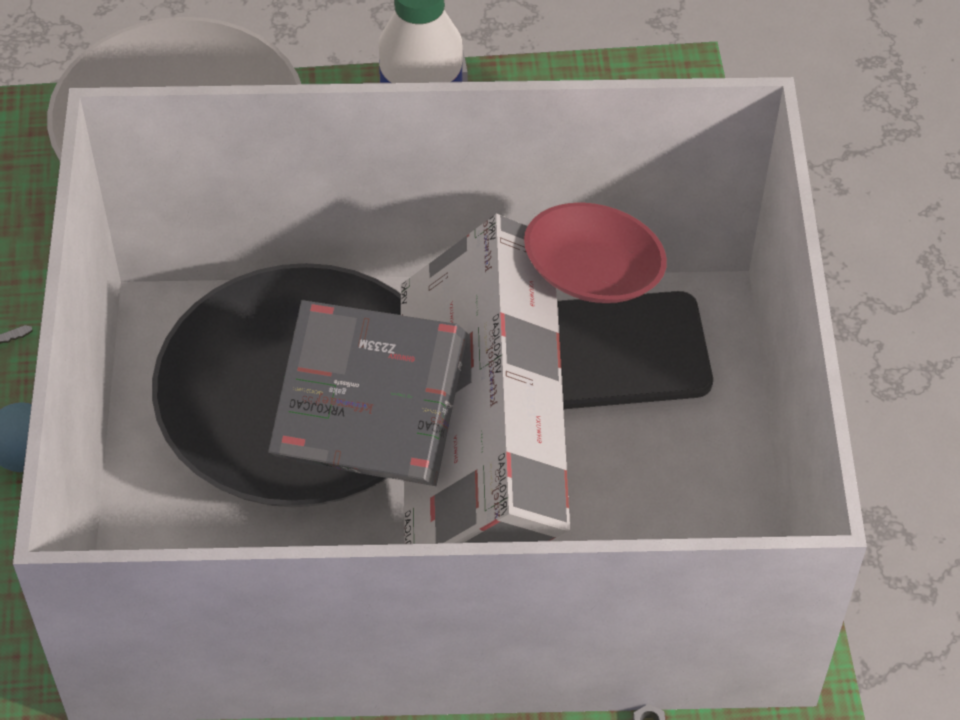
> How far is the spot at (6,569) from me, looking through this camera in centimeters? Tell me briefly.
About 115.6 cm from the camera.
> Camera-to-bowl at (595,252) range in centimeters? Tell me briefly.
Maybe 113.7 cm.
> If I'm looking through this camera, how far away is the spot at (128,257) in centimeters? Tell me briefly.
Roughly 125.0 cm.
